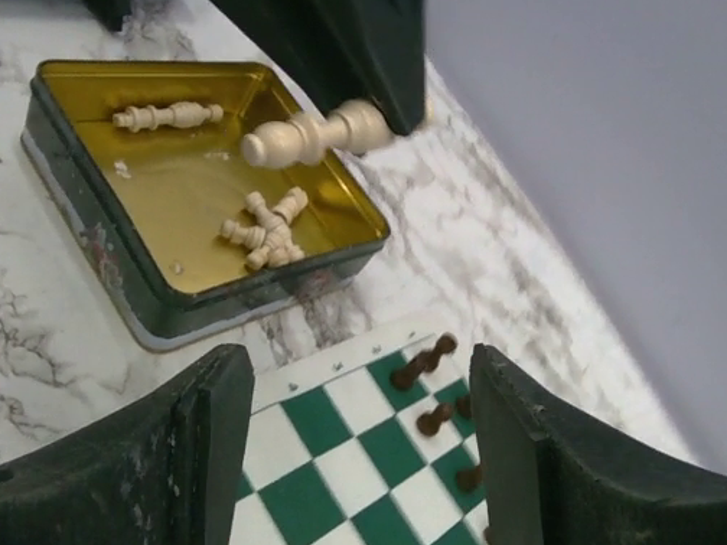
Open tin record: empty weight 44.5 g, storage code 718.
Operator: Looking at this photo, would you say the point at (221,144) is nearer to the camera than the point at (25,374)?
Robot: no
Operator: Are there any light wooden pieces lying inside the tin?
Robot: Yes, there are.
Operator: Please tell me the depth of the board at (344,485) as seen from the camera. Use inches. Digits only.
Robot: 13.7
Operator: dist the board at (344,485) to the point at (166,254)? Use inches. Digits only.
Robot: 6.7
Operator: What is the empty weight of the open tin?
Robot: The open tin's empty weight is 44.5 g.
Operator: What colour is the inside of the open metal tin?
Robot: Gold.
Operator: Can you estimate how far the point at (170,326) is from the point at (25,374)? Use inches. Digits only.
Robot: 2.7
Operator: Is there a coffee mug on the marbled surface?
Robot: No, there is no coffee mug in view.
